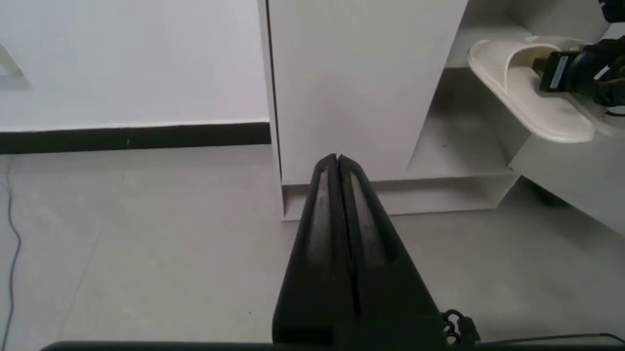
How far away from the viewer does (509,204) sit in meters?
0.855

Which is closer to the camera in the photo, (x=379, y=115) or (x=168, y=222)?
(x=379, y=115)

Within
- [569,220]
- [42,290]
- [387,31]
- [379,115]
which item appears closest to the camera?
[387,31]

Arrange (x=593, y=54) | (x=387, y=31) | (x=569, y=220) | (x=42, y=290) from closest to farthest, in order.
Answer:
(x=593, y=54), (x=387, y=31), (x=42, y=290), (x=569, y=220)

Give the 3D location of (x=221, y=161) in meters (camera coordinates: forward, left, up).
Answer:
(0.898, 0.248, 0.052)

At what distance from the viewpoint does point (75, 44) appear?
704 mm

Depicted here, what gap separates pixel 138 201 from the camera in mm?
816

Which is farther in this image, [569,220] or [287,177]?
[569,220]

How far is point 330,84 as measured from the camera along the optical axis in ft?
1.652

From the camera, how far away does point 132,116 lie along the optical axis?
0.847 m

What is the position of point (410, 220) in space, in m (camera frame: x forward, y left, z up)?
(0.818, -0.263, -0.107)

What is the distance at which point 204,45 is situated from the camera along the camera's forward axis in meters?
0.729

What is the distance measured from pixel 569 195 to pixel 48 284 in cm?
109.0

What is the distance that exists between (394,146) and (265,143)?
43.0 centimetres

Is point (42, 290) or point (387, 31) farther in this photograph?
point (42, 290)

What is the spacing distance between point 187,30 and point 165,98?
19.7cm

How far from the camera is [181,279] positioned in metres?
0.695

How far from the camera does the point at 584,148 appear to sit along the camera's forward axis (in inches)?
21.55

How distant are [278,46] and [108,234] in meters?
0.624

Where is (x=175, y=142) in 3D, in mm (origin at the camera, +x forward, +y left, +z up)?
(908, 382, 106)

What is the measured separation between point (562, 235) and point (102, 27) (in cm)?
121.0

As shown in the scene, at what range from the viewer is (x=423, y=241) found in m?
0.779

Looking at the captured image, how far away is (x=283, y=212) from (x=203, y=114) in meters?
0.357
